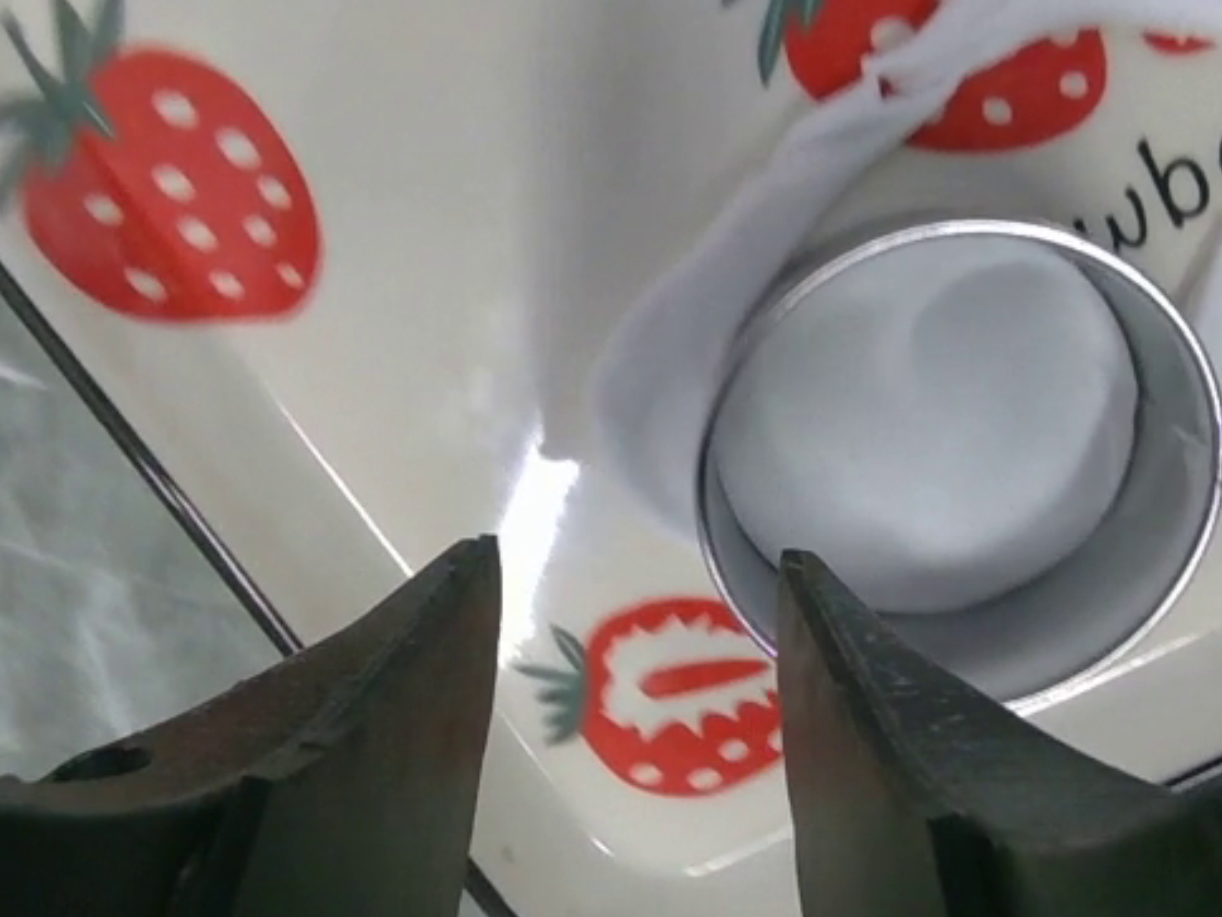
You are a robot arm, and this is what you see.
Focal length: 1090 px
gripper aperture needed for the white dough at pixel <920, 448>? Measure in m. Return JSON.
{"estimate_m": 0.076}

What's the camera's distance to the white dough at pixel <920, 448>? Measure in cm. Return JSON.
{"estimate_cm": 19.7}

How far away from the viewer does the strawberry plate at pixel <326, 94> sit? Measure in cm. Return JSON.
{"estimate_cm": 18.7}

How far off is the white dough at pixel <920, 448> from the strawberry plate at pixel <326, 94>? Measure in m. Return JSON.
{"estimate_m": 0.121}

